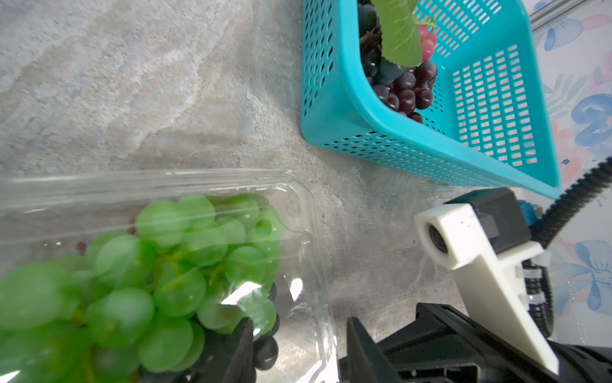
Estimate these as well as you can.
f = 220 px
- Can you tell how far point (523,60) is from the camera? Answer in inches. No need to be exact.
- 13 in
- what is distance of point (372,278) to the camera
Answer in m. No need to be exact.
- 0.23 m
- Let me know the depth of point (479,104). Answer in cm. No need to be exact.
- 35 cm
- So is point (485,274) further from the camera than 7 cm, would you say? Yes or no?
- yes
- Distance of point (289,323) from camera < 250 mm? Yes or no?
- yes
